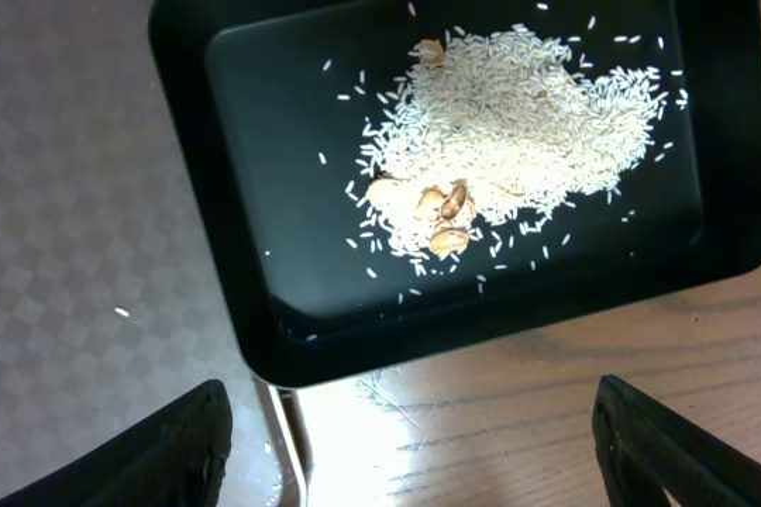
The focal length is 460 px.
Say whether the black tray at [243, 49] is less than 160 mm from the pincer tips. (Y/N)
N
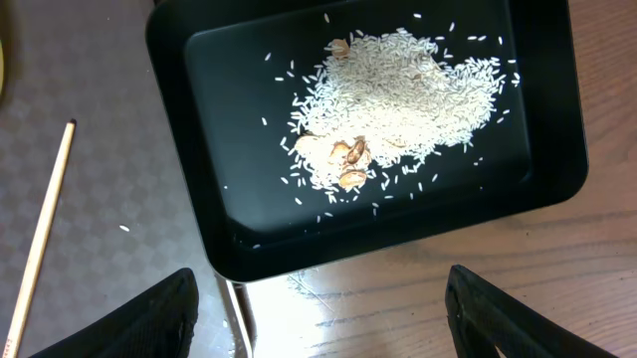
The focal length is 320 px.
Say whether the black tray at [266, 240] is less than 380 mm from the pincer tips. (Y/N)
Y
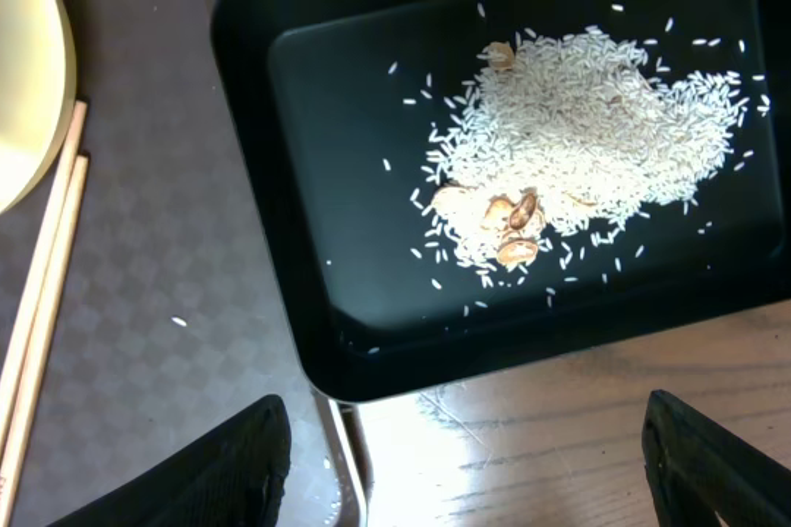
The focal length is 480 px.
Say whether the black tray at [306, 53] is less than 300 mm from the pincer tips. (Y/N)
Y
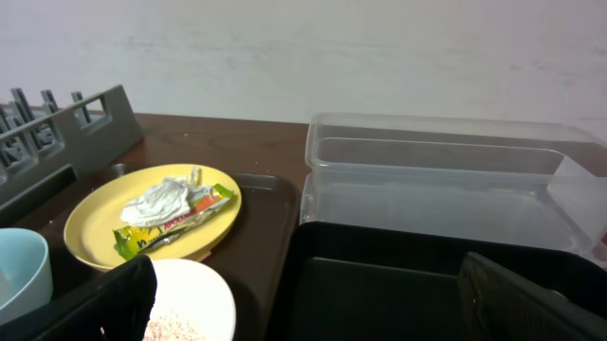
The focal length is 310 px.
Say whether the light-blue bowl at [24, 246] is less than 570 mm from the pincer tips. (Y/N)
Y
